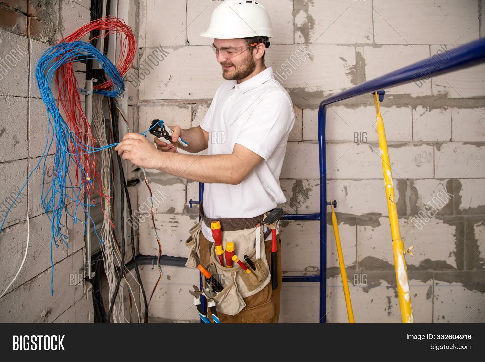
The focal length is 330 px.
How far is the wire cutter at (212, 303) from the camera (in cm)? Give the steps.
Edge pixels: (207, 282), (218, 323)
Physical size across the line of sight ≈ 17.7 cm
Size in pixels = √((218 - 207)² + (323 - 282)²) = 42 px
Distance from the camera = focal length × physical size / size in pixels = 330 × 17.7 / 42 = 139.1 cm
